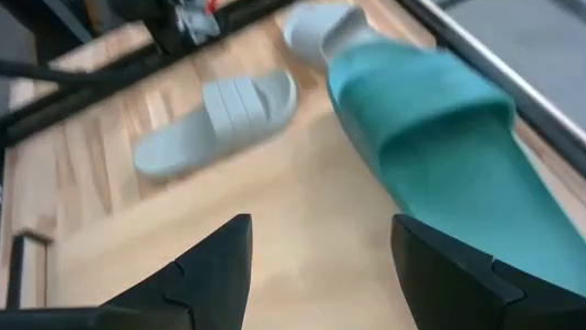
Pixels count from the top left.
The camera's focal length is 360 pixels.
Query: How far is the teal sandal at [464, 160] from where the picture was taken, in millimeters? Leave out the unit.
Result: 250
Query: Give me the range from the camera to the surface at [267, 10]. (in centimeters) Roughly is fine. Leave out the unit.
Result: 65
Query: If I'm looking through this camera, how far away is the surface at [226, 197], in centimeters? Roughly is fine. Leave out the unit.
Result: 31
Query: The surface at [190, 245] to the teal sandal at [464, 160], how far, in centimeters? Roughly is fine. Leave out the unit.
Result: 22
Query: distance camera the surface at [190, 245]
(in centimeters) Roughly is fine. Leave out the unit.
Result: 29
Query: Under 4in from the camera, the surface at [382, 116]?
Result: No
